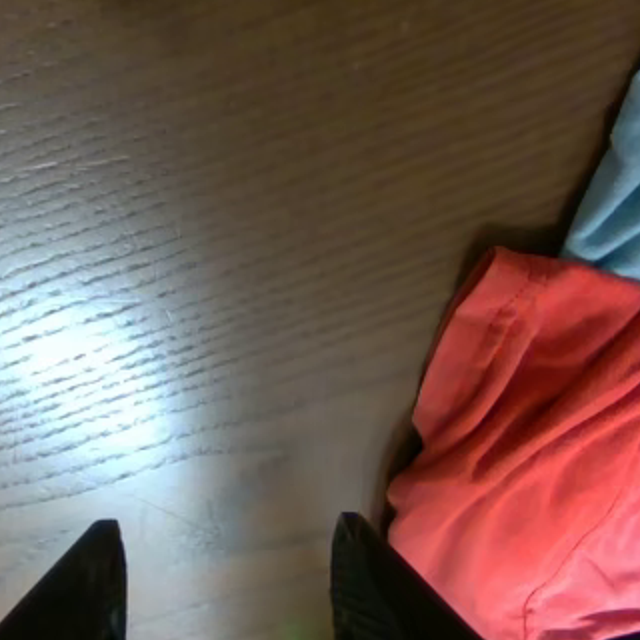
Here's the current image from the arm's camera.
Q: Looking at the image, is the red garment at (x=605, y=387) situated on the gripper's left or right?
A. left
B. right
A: B
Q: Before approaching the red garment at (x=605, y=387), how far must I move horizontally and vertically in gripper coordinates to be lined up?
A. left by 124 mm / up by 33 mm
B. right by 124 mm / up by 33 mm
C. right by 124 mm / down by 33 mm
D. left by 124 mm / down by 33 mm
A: C
